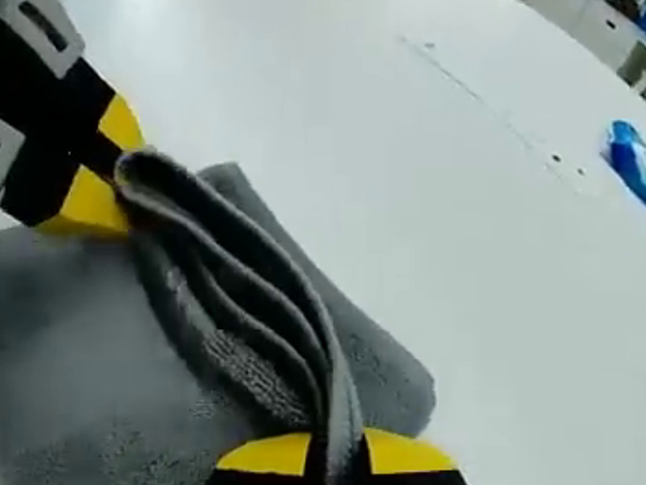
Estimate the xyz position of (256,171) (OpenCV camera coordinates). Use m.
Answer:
(-0.042, -0.045, 0.242)

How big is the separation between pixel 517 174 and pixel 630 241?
14.4 cm

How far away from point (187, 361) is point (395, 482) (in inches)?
3.64

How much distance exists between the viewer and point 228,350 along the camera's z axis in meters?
0.136

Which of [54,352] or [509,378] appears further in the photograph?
[509,378]

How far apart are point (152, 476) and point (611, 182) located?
0.472m

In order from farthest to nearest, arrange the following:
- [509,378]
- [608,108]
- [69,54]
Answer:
[608,108] > [509,378] > [69,54]

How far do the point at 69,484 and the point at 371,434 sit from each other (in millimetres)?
114

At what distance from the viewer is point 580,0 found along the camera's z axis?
67.14 inches

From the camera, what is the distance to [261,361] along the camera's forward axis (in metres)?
0.133

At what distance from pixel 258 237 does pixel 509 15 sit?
77.1cm

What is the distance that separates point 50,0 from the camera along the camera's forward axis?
9.8 cm

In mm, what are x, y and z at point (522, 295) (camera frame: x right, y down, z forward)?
(129, 33, 228)

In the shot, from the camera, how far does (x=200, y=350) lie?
5.40 inches

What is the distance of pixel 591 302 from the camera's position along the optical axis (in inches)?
9.38

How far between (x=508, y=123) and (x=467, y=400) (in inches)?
11.19

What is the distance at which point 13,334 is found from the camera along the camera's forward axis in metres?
0.128

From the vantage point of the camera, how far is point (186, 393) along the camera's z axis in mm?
131

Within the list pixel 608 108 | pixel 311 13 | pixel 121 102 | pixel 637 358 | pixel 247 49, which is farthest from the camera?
pixel 608 108

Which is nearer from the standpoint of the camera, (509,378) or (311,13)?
(509,378)

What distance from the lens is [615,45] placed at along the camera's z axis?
5.407 ft

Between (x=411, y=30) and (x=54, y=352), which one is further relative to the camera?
(x=411, y=30)

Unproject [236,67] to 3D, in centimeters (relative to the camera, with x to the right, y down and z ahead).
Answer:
(-7.5, -15.1, 30.8)
